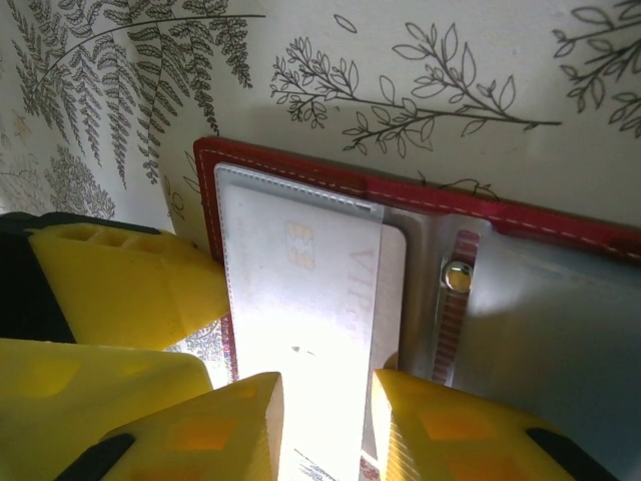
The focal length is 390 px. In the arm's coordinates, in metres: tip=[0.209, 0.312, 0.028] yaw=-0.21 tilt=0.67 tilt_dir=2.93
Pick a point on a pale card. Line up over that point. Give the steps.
Pale card: pixel (301, 302)
Where the gripper would land: (351, 366)
Offset right in the image ≈ -0.015 m
Offset up in the image ≈ 0.014 m
Image right, in the arm's axes = (cos(yaw), sin(yaw)) = (cos(-0.21), sin(-0.21)) = (0.978, -0.208)
Image up, in the arm's axes = (-sin(yaw), cos(yaw)) = (0.208, 0.978)
Move = offset right × image right + offset up × image up = -0.015 × (0.978, -0.208) + 0.014 × (0.208, 0.978) = (-0.012, 0.017) m
New position = tip + move = (0.209, 0.312) + (-0.012, 0.017) = (0.197, 0.329) m
Distance to move = √((-0.012)² + 0.017²) = 0.021 m
Lined up already (within 0.02 m)? 0.021 ≥ 0.02, so no
